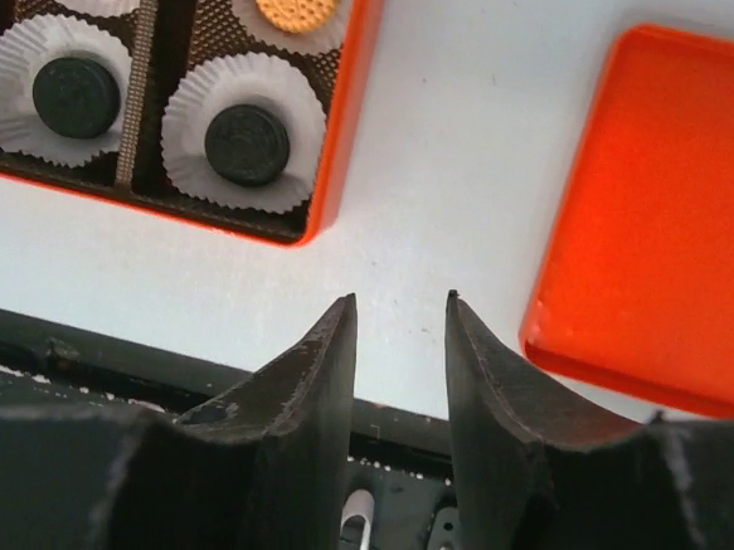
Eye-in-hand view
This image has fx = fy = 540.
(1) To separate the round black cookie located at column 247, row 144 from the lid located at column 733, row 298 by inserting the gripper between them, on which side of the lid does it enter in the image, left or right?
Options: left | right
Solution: left
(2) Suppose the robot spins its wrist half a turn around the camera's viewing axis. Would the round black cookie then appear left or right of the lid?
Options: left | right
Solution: right
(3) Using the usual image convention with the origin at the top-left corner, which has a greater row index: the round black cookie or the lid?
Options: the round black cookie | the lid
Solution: the lid
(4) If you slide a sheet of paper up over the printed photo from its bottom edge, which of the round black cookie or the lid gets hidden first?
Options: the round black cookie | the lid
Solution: the lid
